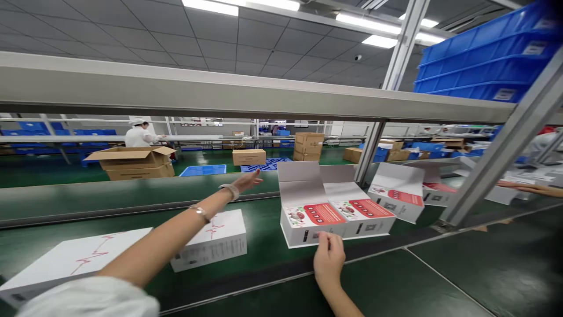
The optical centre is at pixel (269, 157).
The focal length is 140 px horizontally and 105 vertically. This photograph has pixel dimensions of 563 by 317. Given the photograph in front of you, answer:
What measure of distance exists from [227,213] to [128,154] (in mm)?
2157

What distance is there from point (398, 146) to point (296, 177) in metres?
4.823

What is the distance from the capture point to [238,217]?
0.377 metres

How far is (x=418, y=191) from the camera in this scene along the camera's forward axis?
21.82 inches

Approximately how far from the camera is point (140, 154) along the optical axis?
1748mm

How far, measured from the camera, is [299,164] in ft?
1.609

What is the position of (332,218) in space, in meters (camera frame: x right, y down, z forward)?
(0.179, 0.231, 0.389)

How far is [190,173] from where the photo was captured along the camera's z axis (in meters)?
1.469

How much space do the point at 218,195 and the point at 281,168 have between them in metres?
0.241

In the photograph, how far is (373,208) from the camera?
0.444 meters

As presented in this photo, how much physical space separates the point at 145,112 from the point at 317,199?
533 mm

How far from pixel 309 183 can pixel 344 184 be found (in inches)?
7.19

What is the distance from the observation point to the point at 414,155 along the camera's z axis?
451.7 centimetres

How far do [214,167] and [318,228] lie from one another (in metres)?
1.434

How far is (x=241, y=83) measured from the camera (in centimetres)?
16.3

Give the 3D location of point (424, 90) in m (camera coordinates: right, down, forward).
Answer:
(0.493, -0.281, 0.431)

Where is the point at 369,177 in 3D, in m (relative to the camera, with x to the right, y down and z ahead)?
(0.542, 0.148, 0.739)

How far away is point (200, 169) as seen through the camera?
60.11 inches
